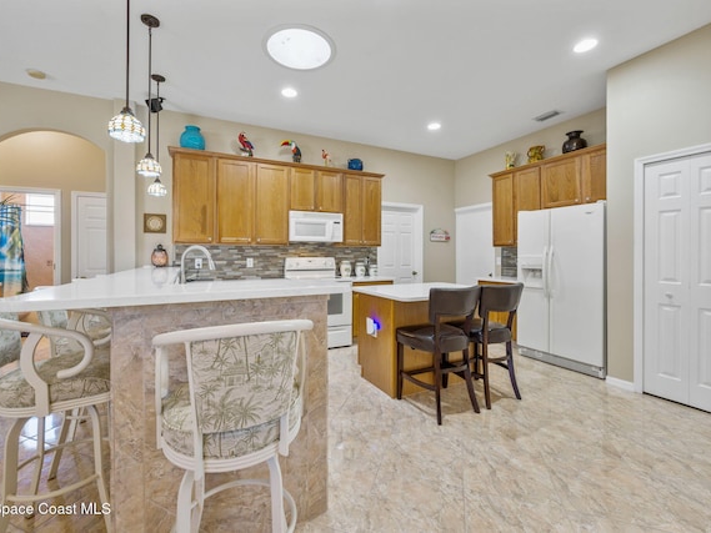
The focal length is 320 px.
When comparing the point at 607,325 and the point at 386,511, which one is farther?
the point at 607,325

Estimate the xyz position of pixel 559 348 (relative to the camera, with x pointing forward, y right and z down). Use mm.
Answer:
(3549, 2163, 884)

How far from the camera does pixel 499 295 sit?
2582mm

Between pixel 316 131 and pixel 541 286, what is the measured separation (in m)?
3.49

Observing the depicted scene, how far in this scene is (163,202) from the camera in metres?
3.75

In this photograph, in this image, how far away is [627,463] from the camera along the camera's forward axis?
6.29ft

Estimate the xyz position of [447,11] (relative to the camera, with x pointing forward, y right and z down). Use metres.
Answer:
(2.30, 0.64, -1.79)

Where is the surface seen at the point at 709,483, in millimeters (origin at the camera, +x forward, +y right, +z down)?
(1770, 1838, 1136)

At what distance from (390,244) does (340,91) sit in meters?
2.59

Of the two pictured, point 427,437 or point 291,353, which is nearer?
point 291,353

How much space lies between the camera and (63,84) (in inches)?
124

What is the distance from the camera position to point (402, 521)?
4.80ft

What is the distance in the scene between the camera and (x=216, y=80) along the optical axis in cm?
312

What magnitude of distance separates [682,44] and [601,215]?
1391 mm

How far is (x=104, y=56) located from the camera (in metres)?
2.71

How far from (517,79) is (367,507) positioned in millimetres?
3754

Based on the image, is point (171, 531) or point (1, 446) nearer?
point (171, 531)

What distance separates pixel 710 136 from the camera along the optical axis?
2540 millimetres

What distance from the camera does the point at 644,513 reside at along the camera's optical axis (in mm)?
1551

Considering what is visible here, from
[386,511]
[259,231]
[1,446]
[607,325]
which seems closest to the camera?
[386,511]

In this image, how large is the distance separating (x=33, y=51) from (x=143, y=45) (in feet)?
3.30

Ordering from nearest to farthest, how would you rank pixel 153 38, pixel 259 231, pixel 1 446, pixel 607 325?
pixel 1 446 < pixel 153 38 < pixel 607 325 < pixel 259 231

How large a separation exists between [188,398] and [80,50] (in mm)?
3261
